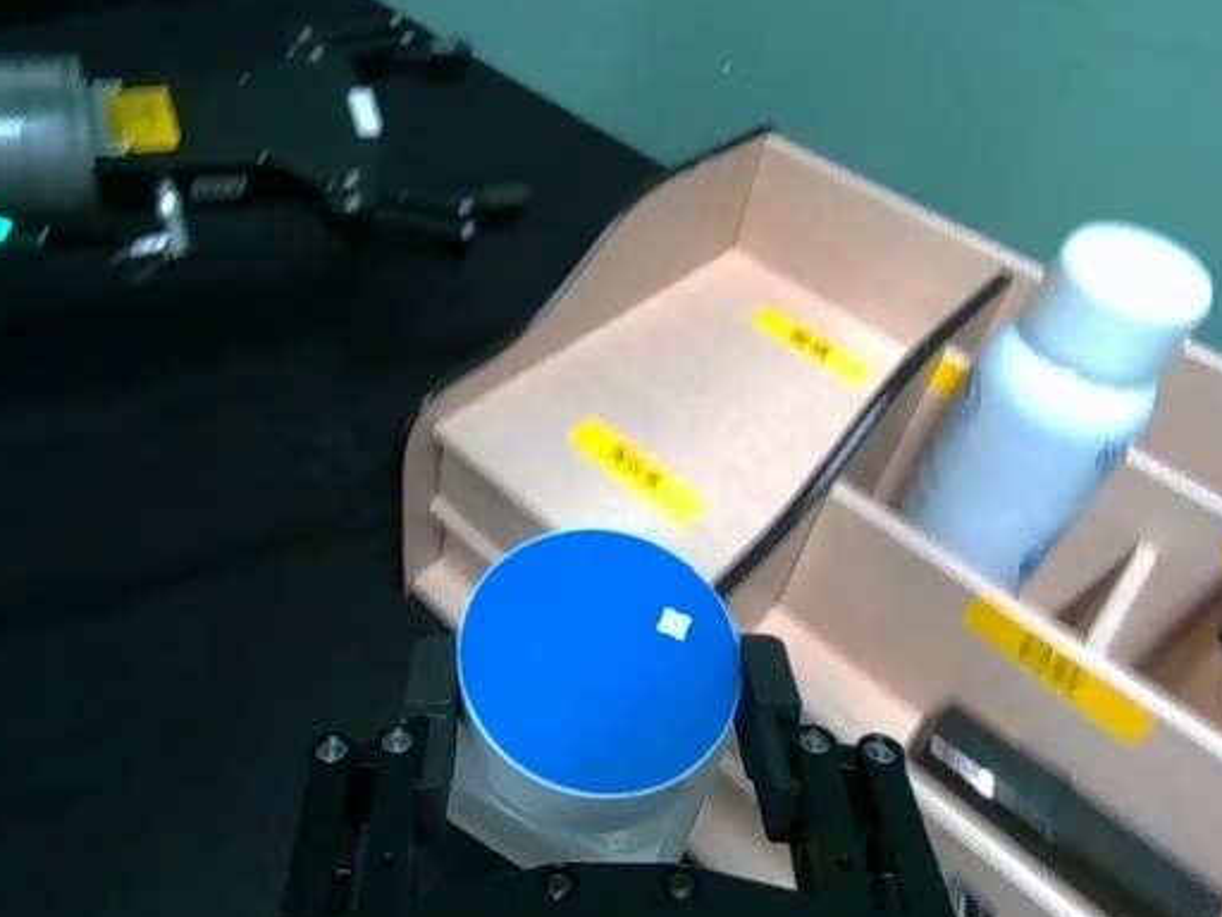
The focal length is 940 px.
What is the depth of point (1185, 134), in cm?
41.4
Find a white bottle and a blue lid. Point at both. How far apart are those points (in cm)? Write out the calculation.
White bottle: pixel (1051, 409), depth ≈ 23.4 cm
Blue lid: pixel (600, 650), depth ≈ 15.3 cm
Gap across the image ≈ 12.2 cm
Depth gap = 23.4 - 15.3 = 8.1 cm
Straight-line distance = √(gap across the image² + depth gap²) = √(12.2² + 8.1²) = 14.6 cm
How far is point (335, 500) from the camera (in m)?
0.38
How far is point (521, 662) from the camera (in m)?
0.15
